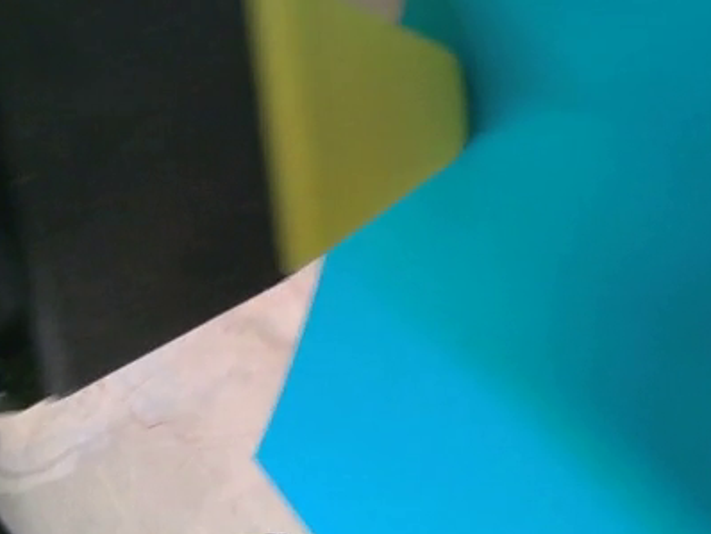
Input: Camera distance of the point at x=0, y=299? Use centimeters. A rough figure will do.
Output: 9 centimeters.
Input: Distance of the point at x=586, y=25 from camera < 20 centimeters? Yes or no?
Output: Yes.
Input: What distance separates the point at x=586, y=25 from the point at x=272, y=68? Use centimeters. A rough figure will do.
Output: 4 centimeters.
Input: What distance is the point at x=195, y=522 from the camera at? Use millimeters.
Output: 201 millimeters.
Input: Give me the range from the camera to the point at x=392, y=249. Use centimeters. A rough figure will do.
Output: 13 centimeters.
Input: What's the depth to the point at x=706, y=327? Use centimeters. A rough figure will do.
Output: 9 centimeters.
